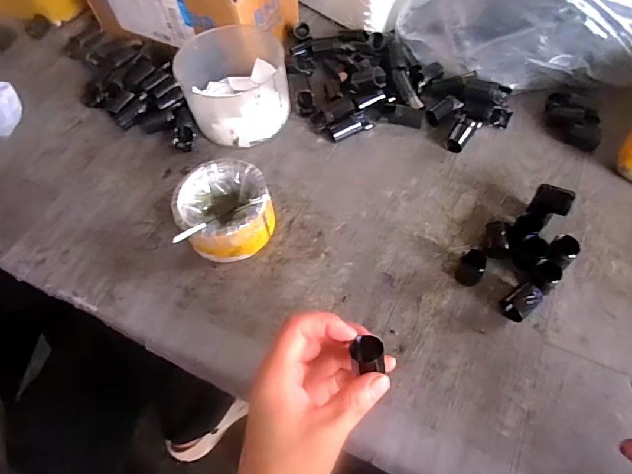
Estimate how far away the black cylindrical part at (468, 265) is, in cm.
38.6
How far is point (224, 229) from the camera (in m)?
0.392
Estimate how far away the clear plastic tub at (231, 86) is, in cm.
50.0
